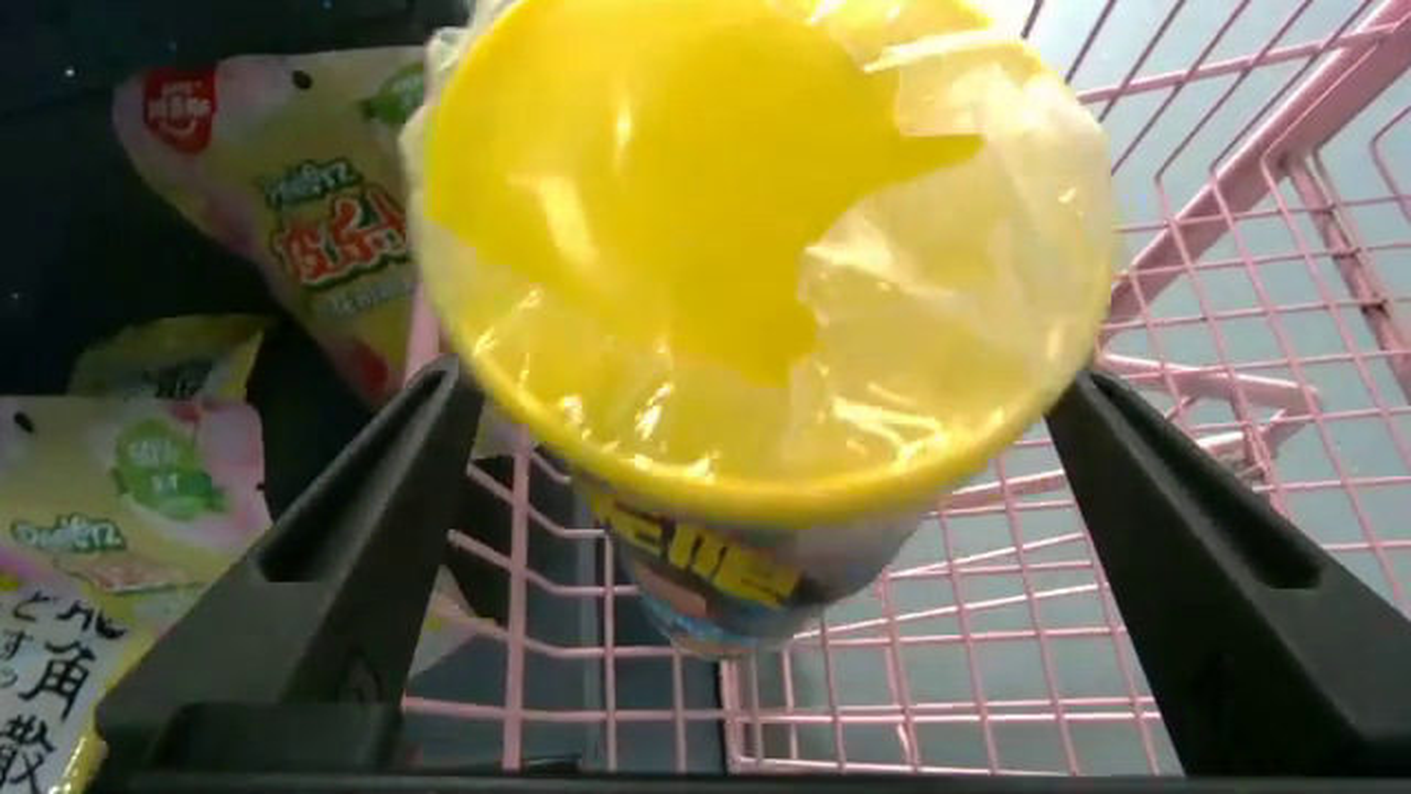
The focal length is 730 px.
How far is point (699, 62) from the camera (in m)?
0.072
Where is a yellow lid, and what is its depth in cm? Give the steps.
Position in the image: (766, 234)
Opposite edges: (422, 262), (1110, 262)
Size in pixels = 1110 − 422 = 688 px
Real size ≈ 6.6 cm
Depth = focal length × real size ÷ size in pixels = 730 × 6.6 ÷ 688 = 7.0 cm
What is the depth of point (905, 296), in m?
0.066
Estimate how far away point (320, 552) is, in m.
0.080
